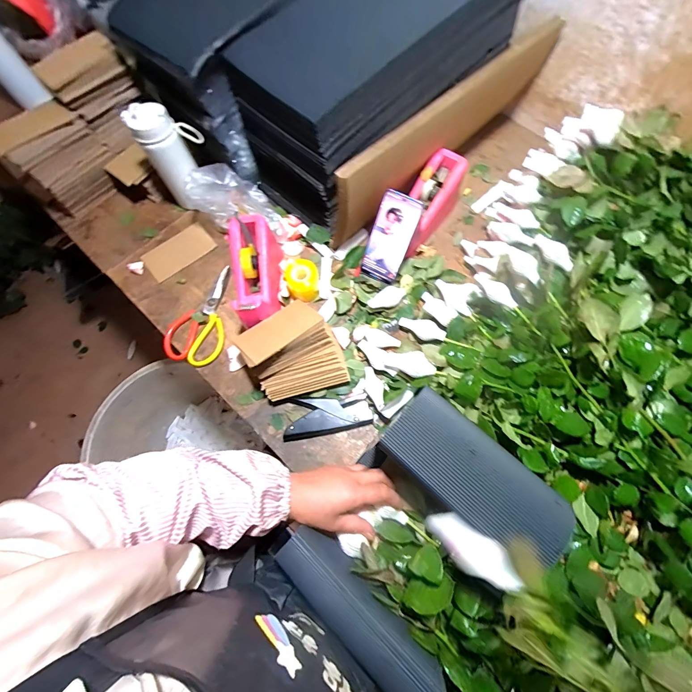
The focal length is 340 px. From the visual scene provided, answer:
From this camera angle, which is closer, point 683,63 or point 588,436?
point 588,436

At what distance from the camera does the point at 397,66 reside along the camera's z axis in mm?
533

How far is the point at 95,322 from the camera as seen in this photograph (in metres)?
1.518

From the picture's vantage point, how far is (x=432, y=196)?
637 millimetres

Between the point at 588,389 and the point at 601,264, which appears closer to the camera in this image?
the point at 588,389

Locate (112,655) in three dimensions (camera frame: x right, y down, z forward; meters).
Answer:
(-0.140, 0.186, 0.202)

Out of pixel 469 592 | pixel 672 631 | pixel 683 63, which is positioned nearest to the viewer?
pixel 469 592

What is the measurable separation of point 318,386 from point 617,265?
53.8 cm

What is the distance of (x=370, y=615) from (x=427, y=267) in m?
0.560

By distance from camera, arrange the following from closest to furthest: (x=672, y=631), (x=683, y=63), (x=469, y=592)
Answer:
(x=469, y=592) < (x=672, y=631) < (x=683, y=63)

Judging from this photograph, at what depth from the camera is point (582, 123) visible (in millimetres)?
583

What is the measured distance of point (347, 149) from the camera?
55.3 centimetres

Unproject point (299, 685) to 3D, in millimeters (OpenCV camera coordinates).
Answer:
(-34, 250, 248)

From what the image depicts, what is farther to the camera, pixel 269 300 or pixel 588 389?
pixel 269 300

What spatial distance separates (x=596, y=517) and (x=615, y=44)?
830 mm

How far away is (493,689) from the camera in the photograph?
15.40 inches

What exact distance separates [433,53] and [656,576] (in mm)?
890

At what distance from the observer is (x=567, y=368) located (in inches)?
19.15

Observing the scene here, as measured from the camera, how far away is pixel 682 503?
42.7 cm

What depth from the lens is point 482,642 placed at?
1.295ft

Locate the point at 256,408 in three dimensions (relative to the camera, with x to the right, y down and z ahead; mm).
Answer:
(-160, 112, 600)

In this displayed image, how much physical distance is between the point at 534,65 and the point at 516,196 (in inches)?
11.98

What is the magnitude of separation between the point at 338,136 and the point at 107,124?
0.554 m
